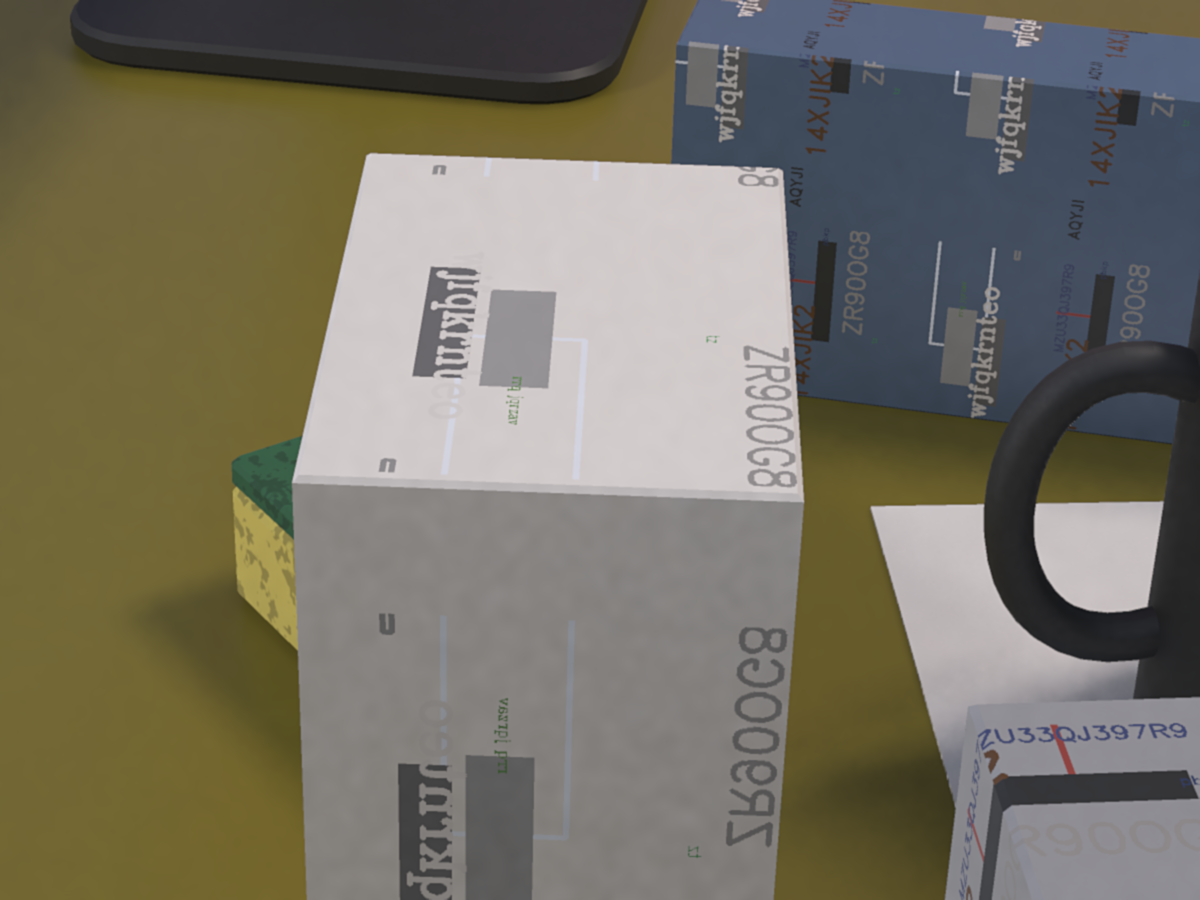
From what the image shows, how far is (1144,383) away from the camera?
525 millimetres

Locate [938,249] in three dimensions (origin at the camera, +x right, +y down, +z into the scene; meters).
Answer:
(0.079, -0.047, 0.660)

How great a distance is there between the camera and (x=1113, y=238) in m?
0.65

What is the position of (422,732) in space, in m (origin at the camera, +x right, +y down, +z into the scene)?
(-0.024, 0.038, 0.381)

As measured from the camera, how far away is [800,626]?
60.5 cm

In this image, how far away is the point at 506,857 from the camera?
0.39 m

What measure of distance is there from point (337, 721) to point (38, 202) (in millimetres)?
418

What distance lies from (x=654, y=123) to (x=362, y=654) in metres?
0.47

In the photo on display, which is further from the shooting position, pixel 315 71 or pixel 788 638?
pixel 315 71

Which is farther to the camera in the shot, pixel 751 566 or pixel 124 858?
pixel 124 858

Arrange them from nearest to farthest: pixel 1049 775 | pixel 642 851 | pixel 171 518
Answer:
pixel 1049 775
pixel 642 851
pixel 171 518

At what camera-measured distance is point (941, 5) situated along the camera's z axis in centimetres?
90.5

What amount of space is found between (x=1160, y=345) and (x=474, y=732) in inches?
7.82

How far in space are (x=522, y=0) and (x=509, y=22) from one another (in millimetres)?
18

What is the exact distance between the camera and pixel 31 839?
1.764 feet

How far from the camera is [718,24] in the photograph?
2.154ft

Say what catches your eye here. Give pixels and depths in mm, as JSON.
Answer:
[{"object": "mug", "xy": [1178, 548], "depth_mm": 543}]

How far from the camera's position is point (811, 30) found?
655 mm
